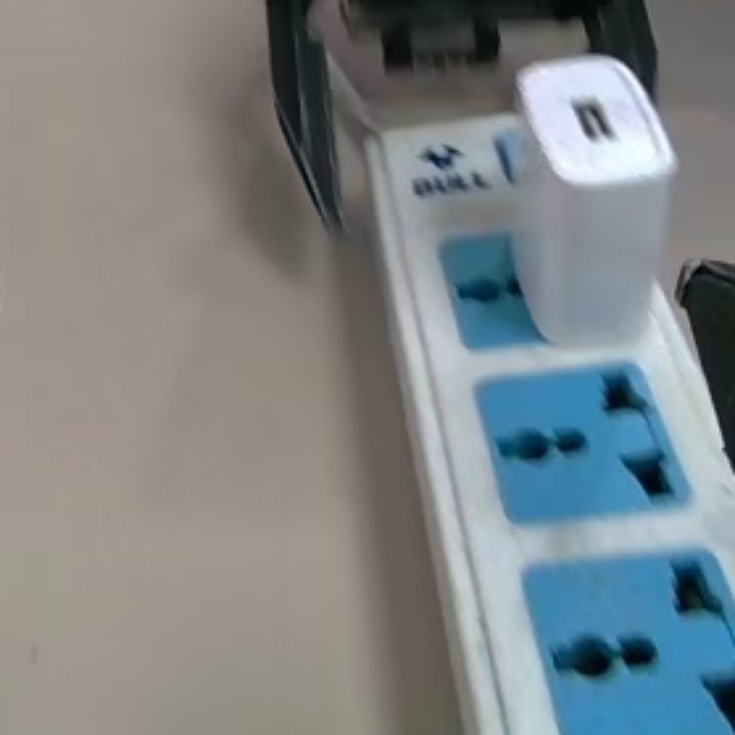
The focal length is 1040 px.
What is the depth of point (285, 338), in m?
0.28
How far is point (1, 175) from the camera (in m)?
0.34
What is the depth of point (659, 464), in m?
0.20
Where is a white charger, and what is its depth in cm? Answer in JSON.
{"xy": [596, 169], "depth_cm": 19.7}
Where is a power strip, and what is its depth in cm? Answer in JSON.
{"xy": [644, 696], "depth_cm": 17.0}
